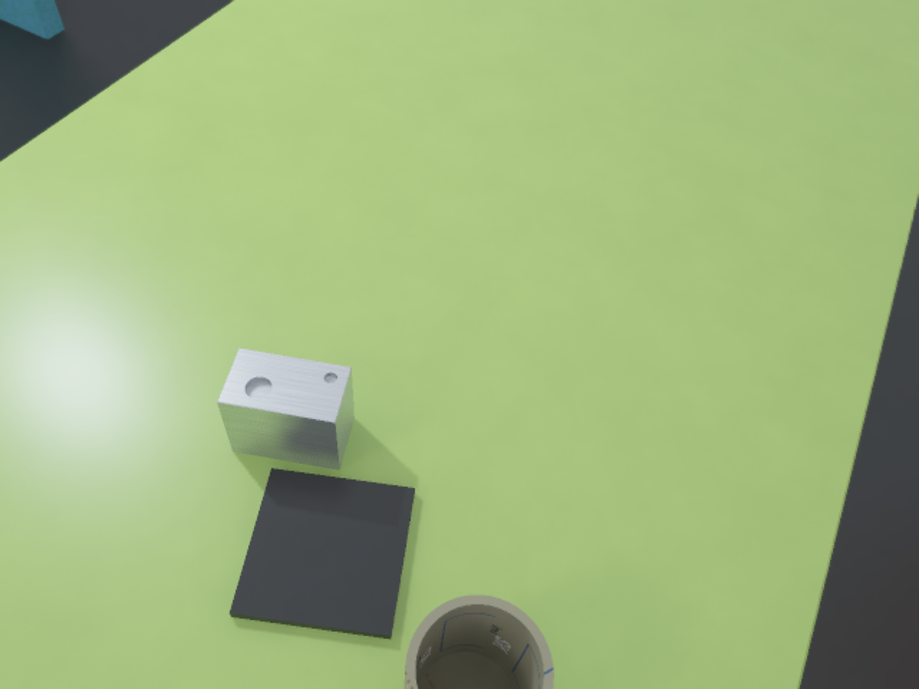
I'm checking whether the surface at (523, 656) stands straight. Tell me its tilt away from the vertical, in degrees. 1
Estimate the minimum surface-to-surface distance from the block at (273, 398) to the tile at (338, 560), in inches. 0.3
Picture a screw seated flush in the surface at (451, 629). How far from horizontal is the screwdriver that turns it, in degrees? 1
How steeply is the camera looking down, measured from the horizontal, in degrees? 53
